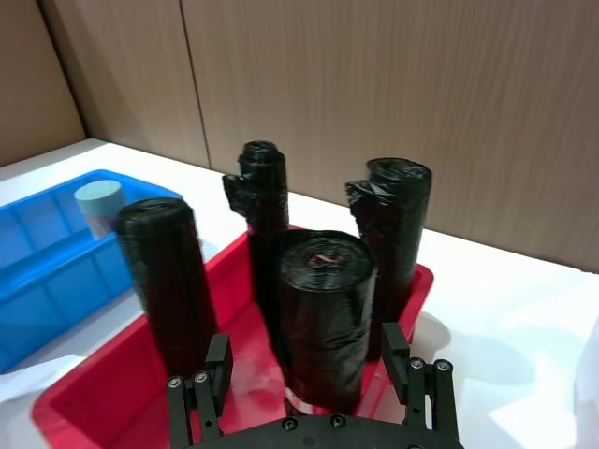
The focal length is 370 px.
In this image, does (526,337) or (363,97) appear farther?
(363,97)

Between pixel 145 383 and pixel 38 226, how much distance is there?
0.30 m

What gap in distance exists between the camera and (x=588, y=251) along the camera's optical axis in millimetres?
392

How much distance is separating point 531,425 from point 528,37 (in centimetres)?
32.7

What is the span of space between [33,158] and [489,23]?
833 mm

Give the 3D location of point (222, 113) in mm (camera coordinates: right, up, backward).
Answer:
(-122, 180, -594)

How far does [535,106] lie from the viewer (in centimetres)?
35.6

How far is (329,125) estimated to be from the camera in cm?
49.5

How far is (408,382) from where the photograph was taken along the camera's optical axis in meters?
0.13

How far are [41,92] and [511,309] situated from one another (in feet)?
2.96

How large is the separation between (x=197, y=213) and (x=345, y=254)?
41.1cm

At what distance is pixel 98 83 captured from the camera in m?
0.74

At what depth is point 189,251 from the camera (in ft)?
0.73

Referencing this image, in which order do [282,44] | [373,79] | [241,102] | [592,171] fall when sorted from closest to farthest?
[592,171] < [373,79] < [282,44] < [241,102]

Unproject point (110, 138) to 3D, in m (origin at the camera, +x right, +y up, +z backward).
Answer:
(-0.416, 0.192, -0.814)

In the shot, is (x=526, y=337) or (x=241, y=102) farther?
(x=241, y=102)

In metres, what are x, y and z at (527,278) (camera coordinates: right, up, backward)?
(0.250, -0.058, -0.398)

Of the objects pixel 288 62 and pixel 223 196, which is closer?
pixel 288 62

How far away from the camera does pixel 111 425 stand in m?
0.26

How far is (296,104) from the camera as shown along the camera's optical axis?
0.51 m

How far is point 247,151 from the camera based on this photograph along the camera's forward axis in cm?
30.2

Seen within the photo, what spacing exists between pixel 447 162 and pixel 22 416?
0.47 m

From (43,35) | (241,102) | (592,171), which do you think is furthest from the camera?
(43,35)
